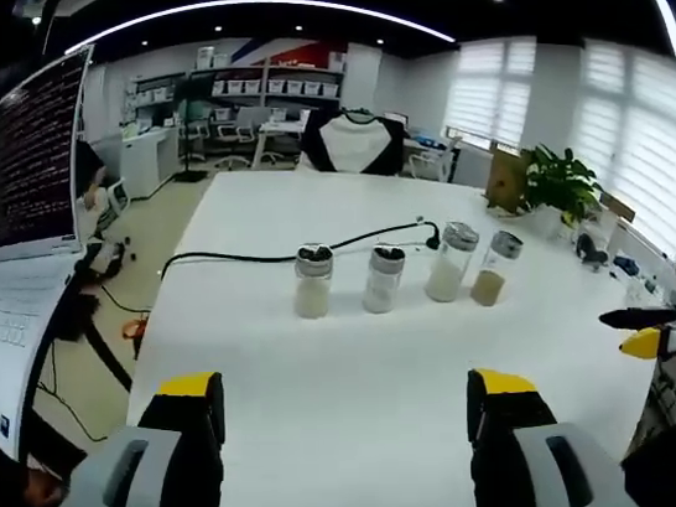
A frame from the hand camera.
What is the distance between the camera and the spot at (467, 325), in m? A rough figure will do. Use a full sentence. In camera coordinates, the spot at (467, 325) has a depth of 0.36 meters.
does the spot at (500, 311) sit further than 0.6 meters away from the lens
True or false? False.
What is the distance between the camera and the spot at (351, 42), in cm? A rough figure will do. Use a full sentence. The distance from the camera to the spot at (351, 42) is 371 centimeters.
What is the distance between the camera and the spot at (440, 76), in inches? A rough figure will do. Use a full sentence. The distance between the lens and the spot at (440, 76) is 136 inches.
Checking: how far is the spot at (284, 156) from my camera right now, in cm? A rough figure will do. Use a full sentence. The range from the camera to the spot at (284, 156) is 381 centimeters.
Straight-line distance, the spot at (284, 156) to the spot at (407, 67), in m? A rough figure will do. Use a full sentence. Going straight from the spot at (284, 156) to the spot at (407, 67) covers 3.30 meters.
